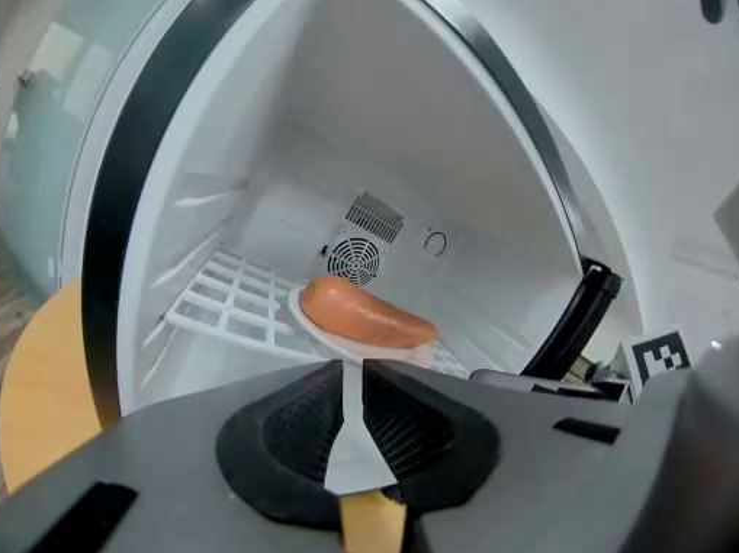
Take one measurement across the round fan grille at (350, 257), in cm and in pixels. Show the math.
Actual size ≈ 7.8 cm
Edge pixels: (332, 249), (378, 269)
Size in pixels = √((378 − 332)² + (269 − 249)²) = 50 px
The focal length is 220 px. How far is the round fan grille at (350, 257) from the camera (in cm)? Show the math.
Distance = focal length × actual size / size in pixels = 220 × 7.8 / 50 = 34.3 cm
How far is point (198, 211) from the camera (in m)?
0.105
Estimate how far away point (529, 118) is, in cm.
9.3
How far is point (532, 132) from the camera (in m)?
0.097
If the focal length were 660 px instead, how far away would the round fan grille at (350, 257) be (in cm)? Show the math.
Distance = focal length × actual size / size in pixels = 660 × 7.8 / 50 = 103.0 cm
